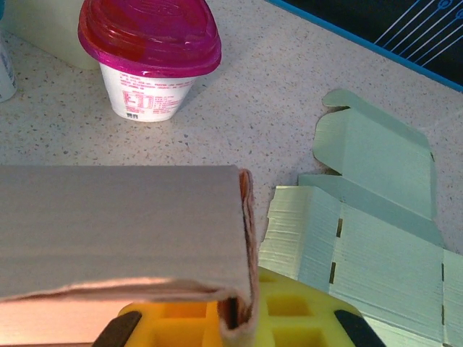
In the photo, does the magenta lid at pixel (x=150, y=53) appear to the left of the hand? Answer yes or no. yes
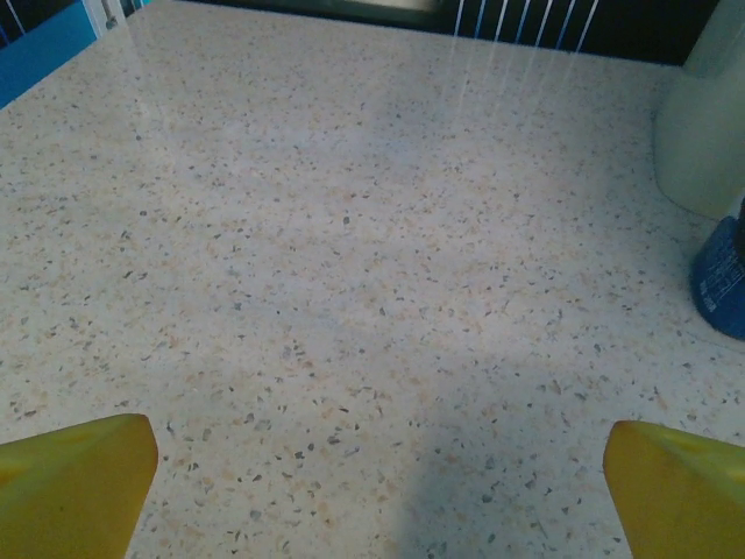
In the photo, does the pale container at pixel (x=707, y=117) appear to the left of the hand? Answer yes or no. no
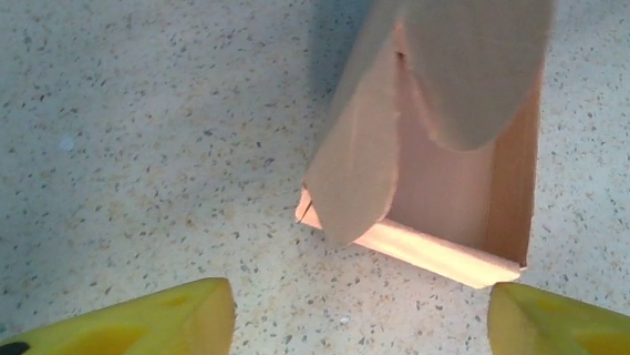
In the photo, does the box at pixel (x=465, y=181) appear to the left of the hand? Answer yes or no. no
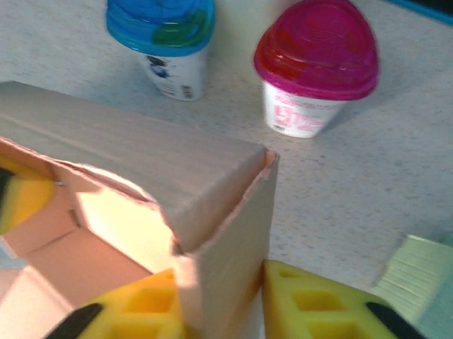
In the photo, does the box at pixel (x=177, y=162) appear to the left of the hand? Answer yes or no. yes
